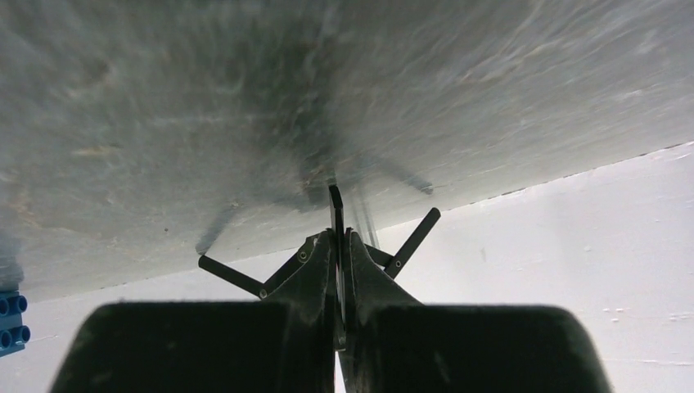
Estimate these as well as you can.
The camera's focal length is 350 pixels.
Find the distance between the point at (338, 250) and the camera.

120 millimeters

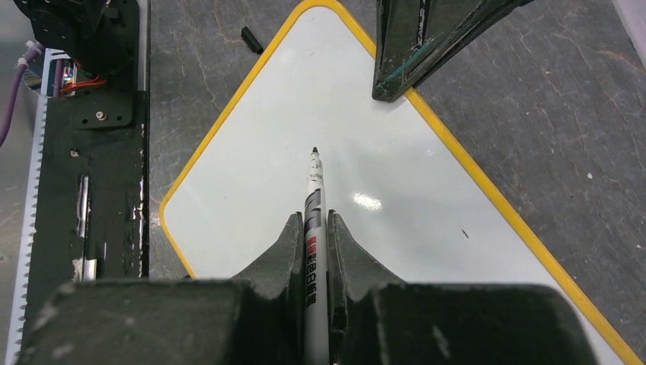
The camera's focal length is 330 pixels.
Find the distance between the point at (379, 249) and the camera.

208 millimeters

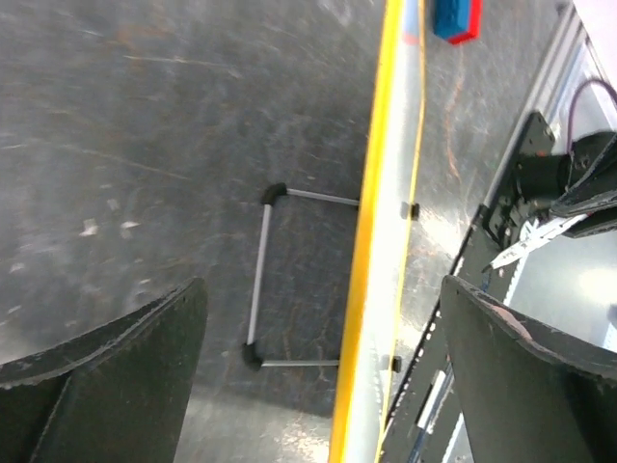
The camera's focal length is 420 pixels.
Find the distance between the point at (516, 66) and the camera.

551 millimeters

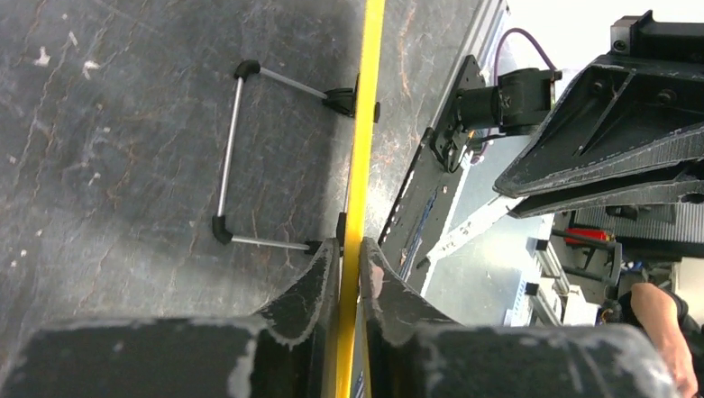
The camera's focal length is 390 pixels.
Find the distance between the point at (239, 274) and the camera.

339 millimeters

